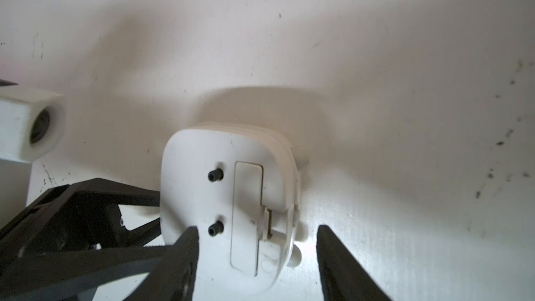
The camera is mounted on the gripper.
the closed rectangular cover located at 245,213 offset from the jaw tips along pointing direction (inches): 0.4
